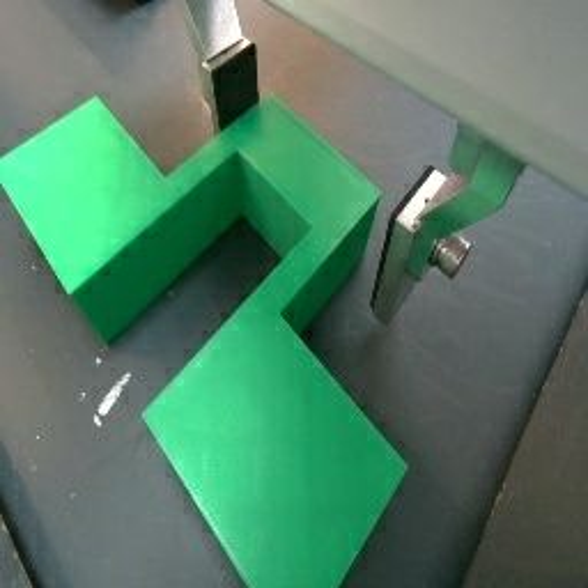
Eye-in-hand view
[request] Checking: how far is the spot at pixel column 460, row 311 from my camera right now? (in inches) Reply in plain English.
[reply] The depth of the spot at pixel column 460, row 311 is 5.9 inches.
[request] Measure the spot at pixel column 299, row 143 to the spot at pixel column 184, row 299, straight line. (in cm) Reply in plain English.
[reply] The actual distance between the spot at pixel column 299, row 143 and the spot at pixel column 184, row 299 is close to 6.7 centimeters.
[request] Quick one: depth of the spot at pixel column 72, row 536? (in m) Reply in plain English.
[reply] The spot at pixel column 72, row 536 has a depth from the camera of 0.115 meters.
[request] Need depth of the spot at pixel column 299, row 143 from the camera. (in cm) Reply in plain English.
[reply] From the lens, the spot at pixel column 299, row 143 is about 14.4 centimeters away.
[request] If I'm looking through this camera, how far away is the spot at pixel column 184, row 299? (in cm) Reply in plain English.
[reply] The z-distance from the camera to the spot at pixel column 184, row 299 is 14.9 centimeters.
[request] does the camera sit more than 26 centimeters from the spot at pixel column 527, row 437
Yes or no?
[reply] no
